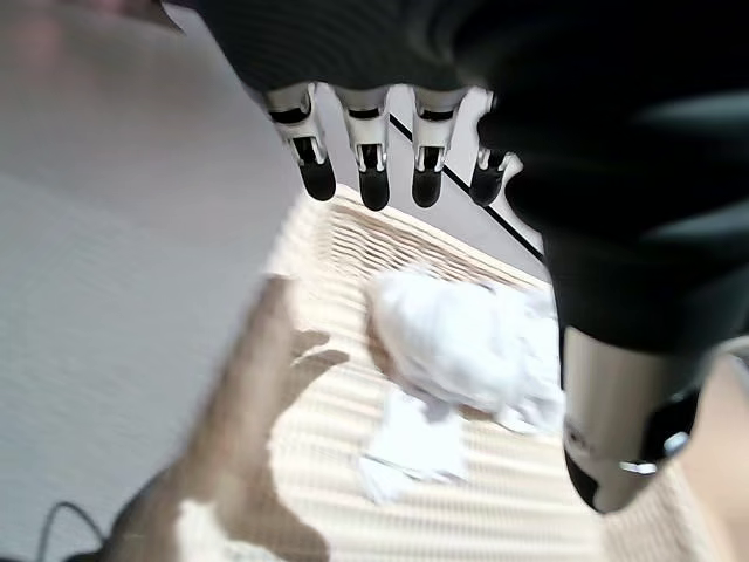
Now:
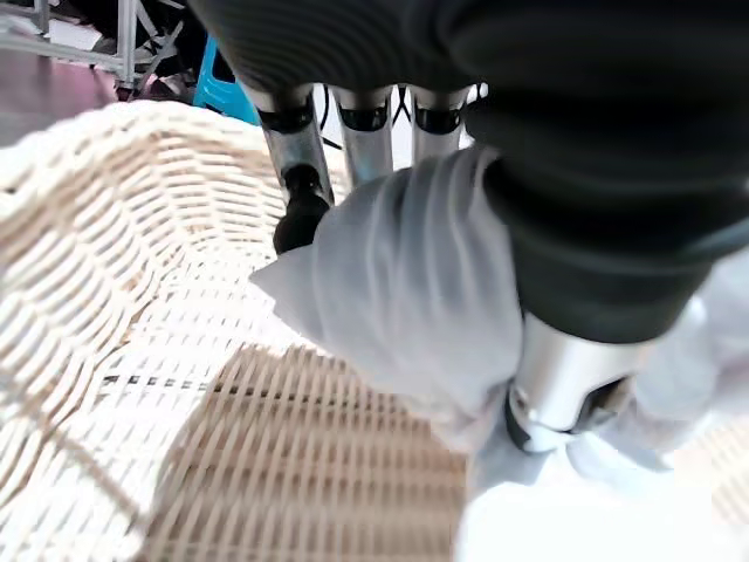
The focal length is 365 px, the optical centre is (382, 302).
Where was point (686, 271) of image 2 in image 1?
on the gripper
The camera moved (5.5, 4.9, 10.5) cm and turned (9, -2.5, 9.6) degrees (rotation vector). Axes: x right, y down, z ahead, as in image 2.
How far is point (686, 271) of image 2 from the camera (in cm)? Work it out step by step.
Same point in image 1: it moves with the camera, so can't triangulate
Depth ≈ 5.1 cm
